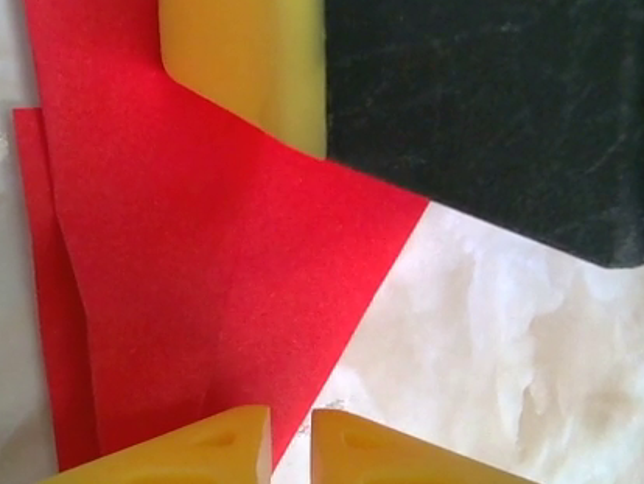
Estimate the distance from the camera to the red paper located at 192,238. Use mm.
99 millimetres.

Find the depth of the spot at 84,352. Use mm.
90 millimetres.

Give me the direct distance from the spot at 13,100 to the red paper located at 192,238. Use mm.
34 millimetres.

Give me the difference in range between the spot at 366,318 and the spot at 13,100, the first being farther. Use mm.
46 millimetres.

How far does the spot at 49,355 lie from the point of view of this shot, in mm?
87 millimetres.

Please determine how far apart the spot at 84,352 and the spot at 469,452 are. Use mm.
100 millimetres.

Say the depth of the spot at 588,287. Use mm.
180 millimetres.

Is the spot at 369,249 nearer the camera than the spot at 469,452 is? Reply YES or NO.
YES.

